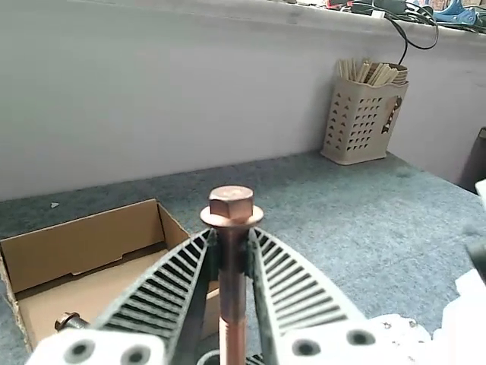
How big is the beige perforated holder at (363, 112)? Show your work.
True size ≈ 15.5 cm
Edges: (354, 163), (371, 86)
Apparent size = √((371 − 354)² + (163 − 86)²) = 79 px
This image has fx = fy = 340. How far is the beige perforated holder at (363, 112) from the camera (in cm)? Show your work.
Depth = focal length × true size / apparent size = 340 × 15.5 / 79 = 66.7 cm
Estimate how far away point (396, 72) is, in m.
0.632
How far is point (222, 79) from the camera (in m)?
0.535
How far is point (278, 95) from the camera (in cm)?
60.9
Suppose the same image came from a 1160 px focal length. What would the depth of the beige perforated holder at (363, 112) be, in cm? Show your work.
Depth = focal length × true size / apparent size = 1160 × 15.5 / 79 = 227.6 cm
